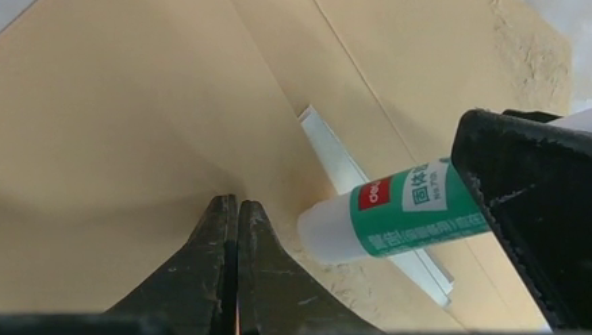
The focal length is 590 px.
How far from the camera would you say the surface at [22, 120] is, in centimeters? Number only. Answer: 11.8
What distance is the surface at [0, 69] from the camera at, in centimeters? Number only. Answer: 11.3
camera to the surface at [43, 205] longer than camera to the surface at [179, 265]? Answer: yes
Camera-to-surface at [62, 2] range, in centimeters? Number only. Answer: 11.4
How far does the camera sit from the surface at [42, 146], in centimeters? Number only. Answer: 12.2
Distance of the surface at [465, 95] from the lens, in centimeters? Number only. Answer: 18.5
